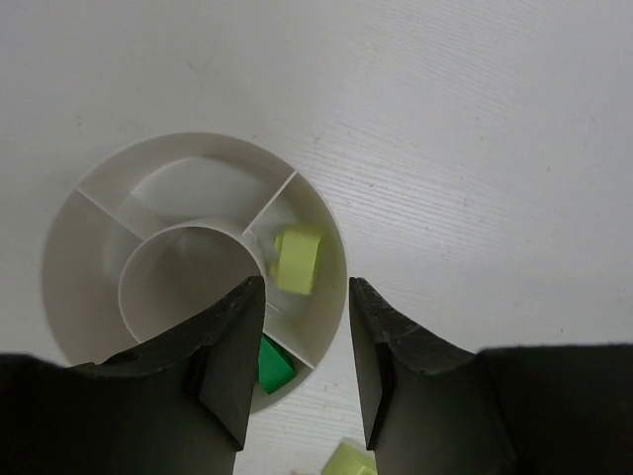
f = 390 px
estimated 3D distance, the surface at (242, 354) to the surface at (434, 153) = 9 inches
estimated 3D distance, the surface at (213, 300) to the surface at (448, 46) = 10 inches
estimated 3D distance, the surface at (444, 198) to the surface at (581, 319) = 7 inches
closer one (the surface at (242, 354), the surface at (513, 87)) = The surface at (242, 354)
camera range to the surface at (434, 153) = 12 inches
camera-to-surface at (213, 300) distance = 11 inches
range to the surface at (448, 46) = 12 inches
